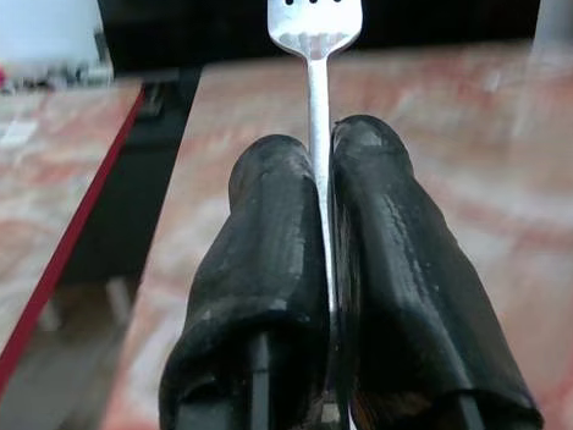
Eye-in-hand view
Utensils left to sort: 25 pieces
If I'm looking through this camera, how far away is the point at column 524, row 263? Tell me briefly.
It's 343 mm away.

Less than 70 mm between the lens and the fork at column 315, row 26?
No.

Estimate the distance between the camera and the point at column 191, row 187. Tell me briefly.
Close to 482 mm.

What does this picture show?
A silvery metal fork is held upright between two black gripper fingers above a table with a reddish, marble-like pattern.

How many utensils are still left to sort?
There are 25 pieces left to sort.

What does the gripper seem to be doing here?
It seems to be holding or moving a fork over the table.

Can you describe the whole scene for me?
Two dark, worn-looking gripper fingers reach in from the bottom of the view with a metal fork between them. Beneath them is a tabletop with a pink and cream marbled pattern, and a similar surface with a dark red edge is on the left. The background is blurry, with a large dark area at the top and some small indistinct items at the upper left.

